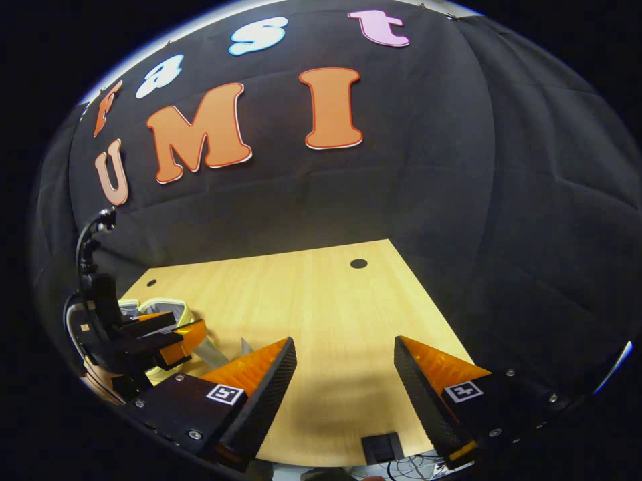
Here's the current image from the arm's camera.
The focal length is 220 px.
**Would you say the point at (481, 278) is behind the point at (177, 157), depth-wise, from the camera's view? Reply YES or NO.**
YES

**what is distance between the point at (424, 230) and the point at (262, 282)
Tell me briefly.**
Just about 59.6cm.

**How far off is the point at (357, 226) from the point at (481, 278)? Tell me briefly.**
Somewhere around 51.4cm.

**56cm: is the point at (357, 226) farther than that from the camera? Reply YES or NO.**
YES

**Measure how much further back the point at (424, 230) is relative to the point at (261, 179). Tell me briefly.**
My estimate is 10.7cm.

